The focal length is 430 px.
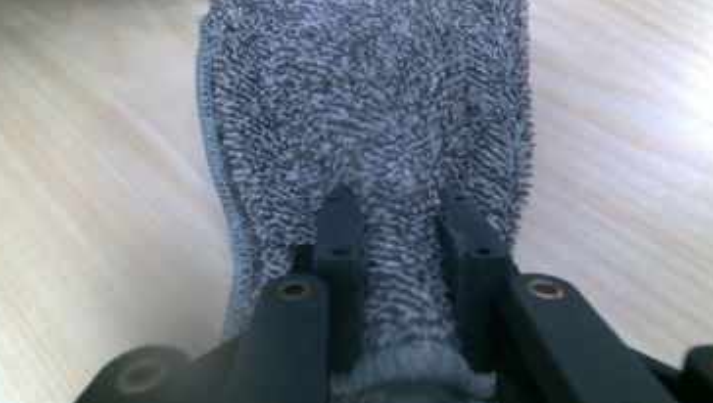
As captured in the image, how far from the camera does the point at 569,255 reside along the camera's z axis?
141mm

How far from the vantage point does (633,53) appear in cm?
17.3

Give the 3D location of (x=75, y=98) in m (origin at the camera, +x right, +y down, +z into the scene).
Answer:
(-0.113, -0.041, 0.169)

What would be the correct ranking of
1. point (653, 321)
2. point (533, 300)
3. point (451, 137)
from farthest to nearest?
point (653, 321)
point (451, 137)
point (533, 300)

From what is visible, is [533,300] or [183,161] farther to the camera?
[183,161]

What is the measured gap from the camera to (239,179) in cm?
9.1

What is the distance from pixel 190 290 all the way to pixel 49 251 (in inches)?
2.07

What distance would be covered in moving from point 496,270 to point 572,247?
8.9 cm

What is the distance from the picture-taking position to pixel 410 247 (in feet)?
0.26

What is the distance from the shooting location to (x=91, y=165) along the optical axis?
15.7cm

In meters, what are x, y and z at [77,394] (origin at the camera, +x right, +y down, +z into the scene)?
(-0.084, 0.058, 0.128)

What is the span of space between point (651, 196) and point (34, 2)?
0.877ft

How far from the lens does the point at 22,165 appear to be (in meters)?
0.16

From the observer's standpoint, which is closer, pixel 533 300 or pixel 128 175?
pixel 533 300

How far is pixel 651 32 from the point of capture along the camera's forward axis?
17.7 centimetres

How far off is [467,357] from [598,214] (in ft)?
0.33

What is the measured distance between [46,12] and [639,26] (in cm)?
25.8

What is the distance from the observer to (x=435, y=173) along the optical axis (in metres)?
0.09

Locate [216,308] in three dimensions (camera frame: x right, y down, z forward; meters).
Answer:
(-0.045, 0.034, 0.137)

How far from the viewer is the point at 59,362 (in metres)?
0.13

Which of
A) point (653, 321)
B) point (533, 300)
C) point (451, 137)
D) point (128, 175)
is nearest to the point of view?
point (533, 300)

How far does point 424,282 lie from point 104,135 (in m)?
0.14

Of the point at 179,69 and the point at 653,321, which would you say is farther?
the point at 179,69
